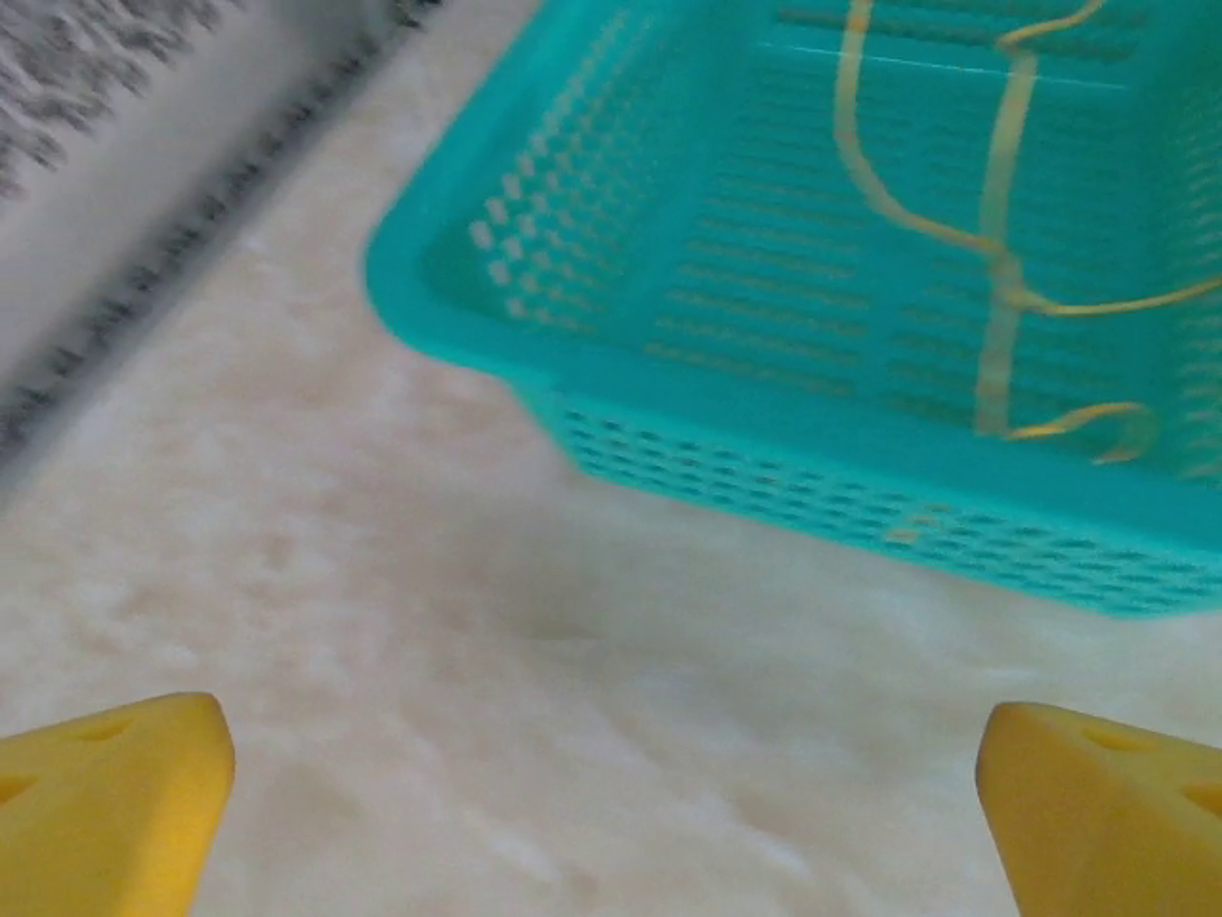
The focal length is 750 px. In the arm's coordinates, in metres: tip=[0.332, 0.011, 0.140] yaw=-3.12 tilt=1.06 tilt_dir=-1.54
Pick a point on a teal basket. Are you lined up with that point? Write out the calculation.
Teal basket: pixel (638, 237)
Going straight down, the gripper lands at: (612, 867)
Gap right in the image ≈ 0.012 m
Gap up in the image ≈ 0.227 m
Image right, in the arm's axes = (cos(yaw), sin(yaw)) = (cos(-3.12), sin(-3.12)) = (-1.000, -0.022)
Image up, in the arm's axes = (-sin(yaw), cos(yaw)) = (0.022, -1.000)
Move = gap right × image right + gap up × image up = 0.012 × (-1.000, -0.022) + 0.227 × (0.022, -1.000) = (-0.007, -0.227) m
Target = tip + move = (0.332, 0.011) + (-0.007, -0.227) = (0.325, -0.216) m
Distance to move = √((-0.007)² + (-0.227)²) = 0.227 m
Lined up (within 0.02 m)? 0.227 ≥ 0.02, so no
